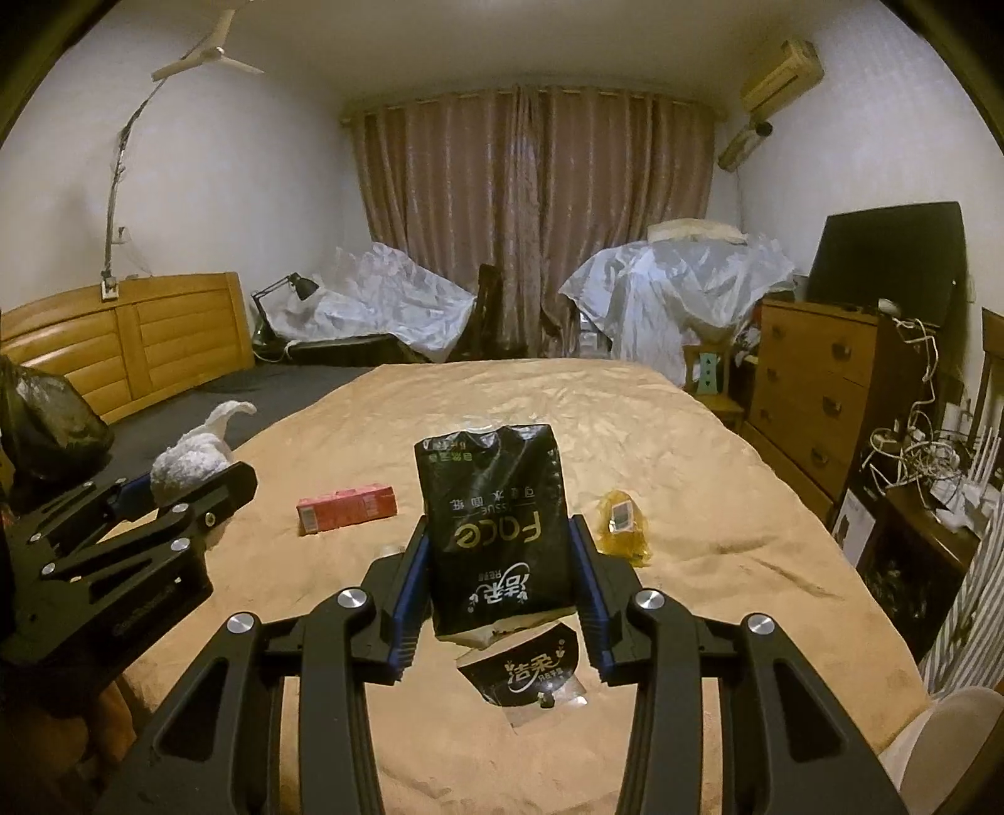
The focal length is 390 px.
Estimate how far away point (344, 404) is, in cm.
102.3
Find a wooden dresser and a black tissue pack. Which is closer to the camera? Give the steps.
Wooden dresser: pixel (816, 394), depth: about 103.9 cm
Black tissue pack: pixel (494, 526), depth: about 10.2 cm
Comparison: 10.2 < 103.9
Answer: black tissue pack
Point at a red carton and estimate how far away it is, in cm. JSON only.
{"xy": [345, 509], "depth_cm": 44.8}
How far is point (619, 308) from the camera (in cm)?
196.1
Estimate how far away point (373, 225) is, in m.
2.54
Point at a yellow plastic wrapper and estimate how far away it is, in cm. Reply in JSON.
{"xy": [620, 523], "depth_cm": 38.5}
